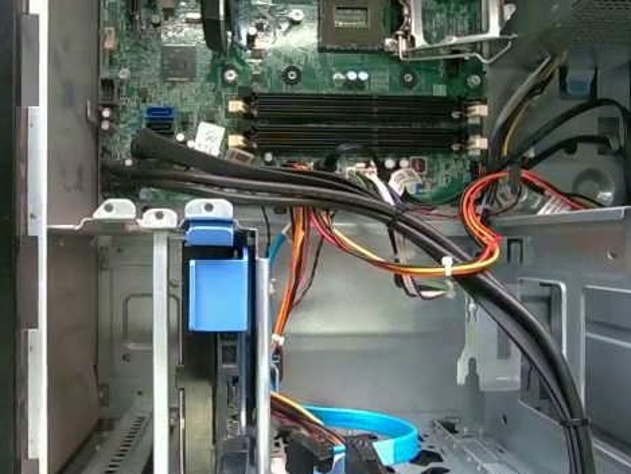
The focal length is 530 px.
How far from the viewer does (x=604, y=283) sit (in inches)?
9.44

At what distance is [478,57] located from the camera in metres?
0.334

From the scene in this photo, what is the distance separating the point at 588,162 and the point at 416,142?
0.124 m

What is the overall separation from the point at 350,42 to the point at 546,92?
0.449 ft

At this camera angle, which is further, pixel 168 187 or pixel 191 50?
pixel 191 50

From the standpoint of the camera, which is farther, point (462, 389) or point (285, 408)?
point (462, 389)

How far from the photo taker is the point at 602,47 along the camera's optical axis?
1.102ft

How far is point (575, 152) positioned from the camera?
1.217ft

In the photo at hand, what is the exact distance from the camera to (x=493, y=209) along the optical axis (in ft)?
1.114

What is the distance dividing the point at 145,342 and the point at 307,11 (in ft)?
0.773

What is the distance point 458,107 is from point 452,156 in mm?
31

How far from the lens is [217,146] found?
262mm

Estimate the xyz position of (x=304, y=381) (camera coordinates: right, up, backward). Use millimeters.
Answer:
(-8, -96, -352)

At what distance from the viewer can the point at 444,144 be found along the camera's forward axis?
344 millimetres

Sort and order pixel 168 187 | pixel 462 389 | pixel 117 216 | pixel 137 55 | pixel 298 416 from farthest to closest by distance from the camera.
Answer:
1. pixel 462 389
2. pixel 137 55
3. pixel 168 187
4. pixel 298 416
5. pixel 117 216

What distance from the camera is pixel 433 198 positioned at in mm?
348

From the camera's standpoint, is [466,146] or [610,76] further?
[610,76]

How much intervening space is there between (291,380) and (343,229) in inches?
4.15

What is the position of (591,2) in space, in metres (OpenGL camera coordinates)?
(0.135, 0.116, -0.273)

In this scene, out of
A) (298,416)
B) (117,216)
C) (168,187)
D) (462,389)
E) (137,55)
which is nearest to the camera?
(117,216)

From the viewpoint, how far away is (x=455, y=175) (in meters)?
0.351

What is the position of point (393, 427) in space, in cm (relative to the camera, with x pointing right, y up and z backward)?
(3.1, -7.7, -21.7)

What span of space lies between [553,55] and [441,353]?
0.204 metres
